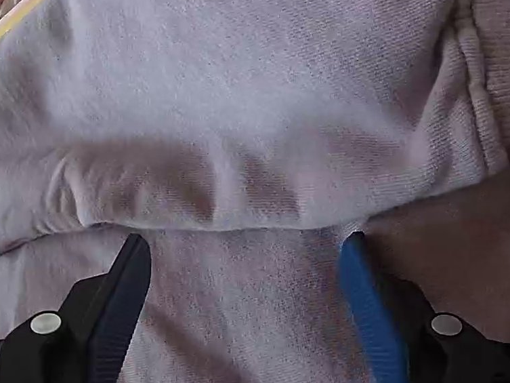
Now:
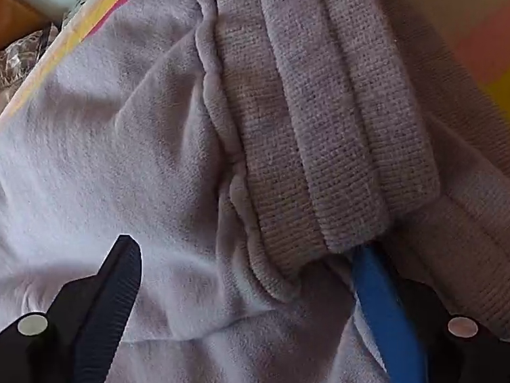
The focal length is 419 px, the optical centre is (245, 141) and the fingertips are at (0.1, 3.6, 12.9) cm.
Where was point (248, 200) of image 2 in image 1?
[481, 54]
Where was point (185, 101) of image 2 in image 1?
out of view
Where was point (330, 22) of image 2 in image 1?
out of view
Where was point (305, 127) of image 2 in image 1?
out of view
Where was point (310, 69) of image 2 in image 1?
out of view
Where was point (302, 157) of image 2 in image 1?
out of view
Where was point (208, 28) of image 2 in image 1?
out of view
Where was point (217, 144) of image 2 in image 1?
out of view
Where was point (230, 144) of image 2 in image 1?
out of view
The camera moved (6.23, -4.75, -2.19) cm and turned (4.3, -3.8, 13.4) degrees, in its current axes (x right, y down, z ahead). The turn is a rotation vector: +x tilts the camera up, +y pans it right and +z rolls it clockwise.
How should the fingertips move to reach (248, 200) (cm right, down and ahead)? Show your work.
Match in image 1: (481, 54)
Lens distortion: too large to triangulate
Depth by eye: about 11.5 cm
Right of the camera = (x - centre x) * depth / focal length = (248 - 245) * 11.5 / 419 = 0.1 cm
Down from the camera = (y - centre y) * depth / focal length = (200 - 141) * 11.5 / 419 = 1.6 cm
Offset = (right, down, depth) - fingertips = (0.1, 1.6, 11.5) - (0.1, 3.6, 12.9) = (0.0, -2.0, -1.4) cm
Between the fingers? no
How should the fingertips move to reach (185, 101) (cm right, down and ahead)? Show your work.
Match in image 1: out of view, so can't triangulate
Depth by eye: about 13.0 cm
Right of the camera = (x - centre x) * depth / focal length = (185 - 245) * 13.0 / 419 = -1.9 cm
Down from the camera = (y - centre y) * depth / focal length = (101 - 141) * 13.0 / 419 = -1.2 cm
Offset = (right, down, depth) - fingertips = (-1.9, -1.2, 13.0) - (0.1, 3.6, 12.9) = (-2.0, -4.8, 0.1) cm
Between the fingers? no
